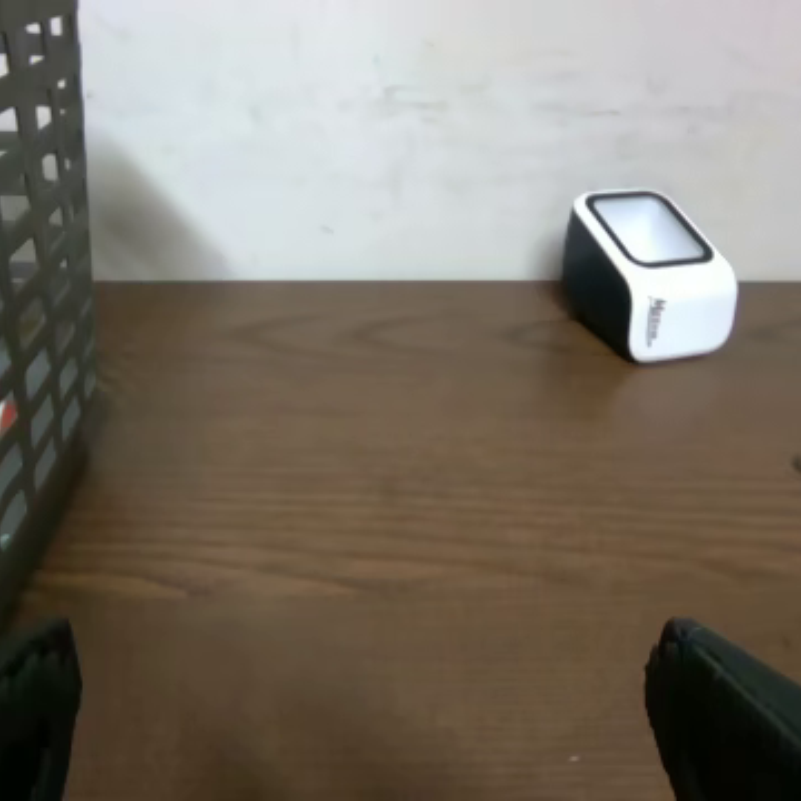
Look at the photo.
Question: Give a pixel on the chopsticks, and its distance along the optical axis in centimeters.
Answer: Chopsticks not found

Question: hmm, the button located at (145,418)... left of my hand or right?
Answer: No button in this image

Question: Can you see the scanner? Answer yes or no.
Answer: Yes

